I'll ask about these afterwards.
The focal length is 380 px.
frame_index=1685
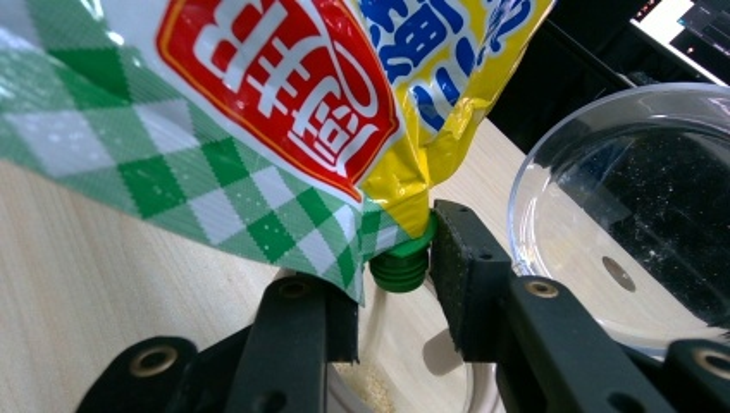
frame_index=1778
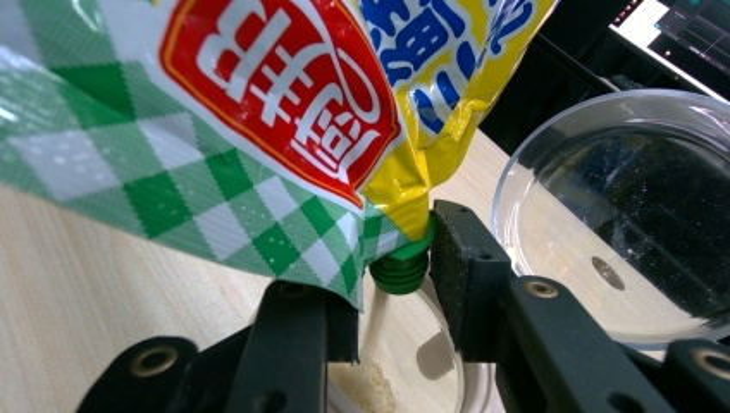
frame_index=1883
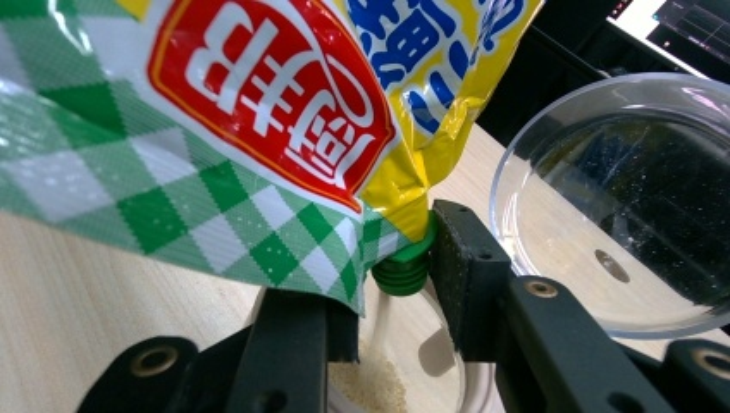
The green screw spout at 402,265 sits 9.1 cm from the camera.
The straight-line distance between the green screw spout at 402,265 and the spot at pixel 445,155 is 2.8 cm.
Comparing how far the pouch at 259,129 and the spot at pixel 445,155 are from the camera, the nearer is the pouch at 259,129.
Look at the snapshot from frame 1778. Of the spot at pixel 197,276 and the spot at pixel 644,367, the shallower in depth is the spot at pixel 644,367.
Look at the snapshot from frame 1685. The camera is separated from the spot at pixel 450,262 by 8.6 cm.
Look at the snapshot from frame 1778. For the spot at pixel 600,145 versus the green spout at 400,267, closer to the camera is the green spout at 400,267.
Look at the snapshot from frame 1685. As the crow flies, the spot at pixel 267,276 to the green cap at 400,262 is 13.6 cm.
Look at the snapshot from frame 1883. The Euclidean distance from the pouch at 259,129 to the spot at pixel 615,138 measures 12.4 cm.
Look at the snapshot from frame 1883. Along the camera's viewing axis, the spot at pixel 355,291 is 7.5 cm out.
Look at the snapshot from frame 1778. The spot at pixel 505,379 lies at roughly 7.4 cm from the camera.
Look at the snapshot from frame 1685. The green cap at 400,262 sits 9.1 cm from the camera.
